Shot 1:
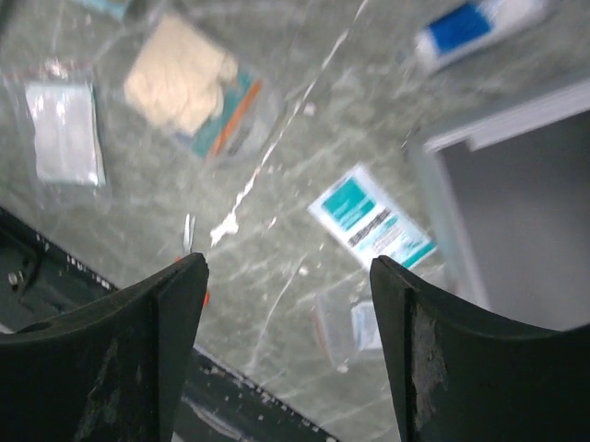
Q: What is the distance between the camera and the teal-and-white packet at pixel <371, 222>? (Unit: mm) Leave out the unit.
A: 309
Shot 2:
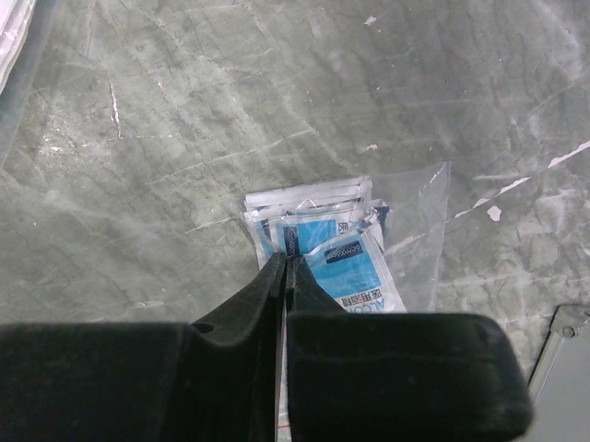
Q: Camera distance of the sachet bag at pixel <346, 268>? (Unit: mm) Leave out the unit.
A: 152
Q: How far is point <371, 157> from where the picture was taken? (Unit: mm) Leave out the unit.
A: 151
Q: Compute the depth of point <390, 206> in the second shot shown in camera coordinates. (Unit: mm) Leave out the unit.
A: 160
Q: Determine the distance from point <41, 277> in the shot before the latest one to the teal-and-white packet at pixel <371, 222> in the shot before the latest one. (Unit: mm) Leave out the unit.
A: 348
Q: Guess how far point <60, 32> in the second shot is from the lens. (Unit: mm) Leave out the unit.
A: 115
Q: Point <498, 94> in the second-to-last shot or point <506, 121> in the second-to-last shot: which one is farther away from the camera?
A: point <498, 94> in the second-to-last shot
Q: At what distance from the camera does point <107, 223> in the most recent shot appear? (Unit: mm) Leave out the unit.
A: 136
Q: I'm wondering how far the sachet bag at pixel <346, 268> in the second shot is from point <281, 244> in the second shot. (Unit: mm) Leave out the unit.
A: 29
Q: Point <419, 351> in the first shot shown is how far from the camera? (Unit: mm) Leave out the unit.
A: 95
